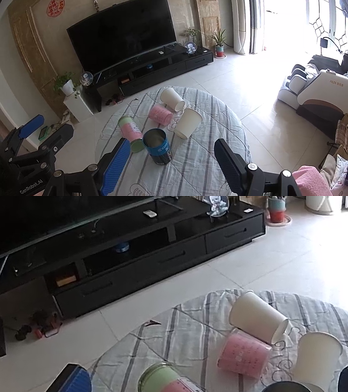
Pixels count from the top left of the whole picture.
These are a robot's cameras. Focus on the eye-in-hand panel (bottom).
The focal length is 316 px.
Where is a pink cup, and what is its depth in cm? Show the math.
Location: (243, 352)
Opposite edges: (223, 347), (265, 366)
Apparent size = sqrt((265 - 223)^2 + (366 - 347)^2) = 46 px
Physical size ≈ 7.1 cm
Depth = focal length * physical size / apparent size = 316 * 7.1 / 46 = 48.8 cm
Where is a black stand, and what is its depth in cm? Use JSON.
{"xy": [126, 252], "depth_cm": 189.3}
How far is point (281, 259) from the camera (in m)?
2.155
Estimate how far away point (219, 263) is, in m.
2.177
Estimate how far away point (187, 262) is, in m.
2.102
